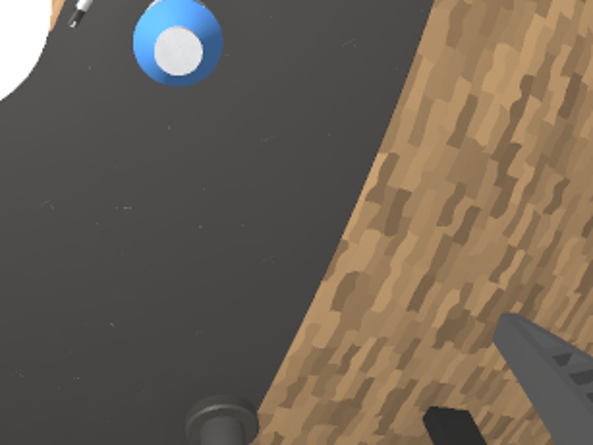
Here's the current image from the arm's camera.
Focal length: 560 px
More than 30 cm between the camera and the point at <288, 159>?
Yes.
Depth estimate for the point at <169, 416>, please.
Around 64 cm.
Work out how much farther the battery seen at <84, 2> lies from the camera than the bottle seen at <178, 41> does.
Around 9 cm.
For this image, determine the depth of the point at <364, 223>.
Around 143 cm.
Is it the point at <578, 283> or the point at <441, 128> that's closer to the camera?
The point at <441, 128>.
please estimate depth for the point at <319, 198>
Around 55 cm.
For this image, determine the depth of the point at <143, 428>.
Around 64 cm.
